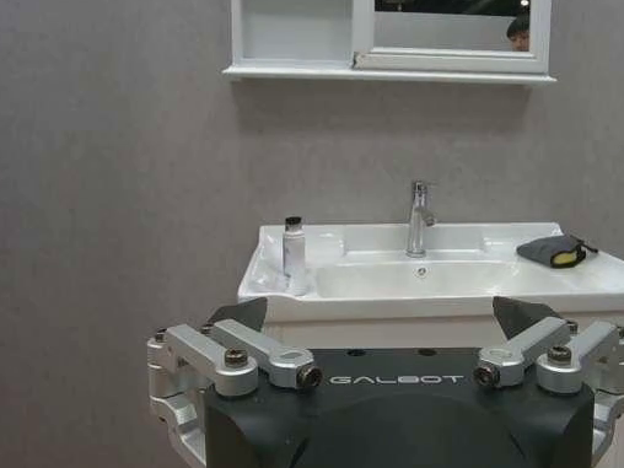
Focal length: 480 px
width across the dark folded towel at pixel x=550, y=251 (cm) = 7.8
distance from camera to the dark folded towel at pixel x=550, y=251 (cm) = 111.5
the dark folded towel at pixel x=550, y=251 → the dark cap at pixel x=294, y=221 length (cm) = 61.3
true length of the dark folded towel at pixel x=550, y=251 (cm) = 16.8
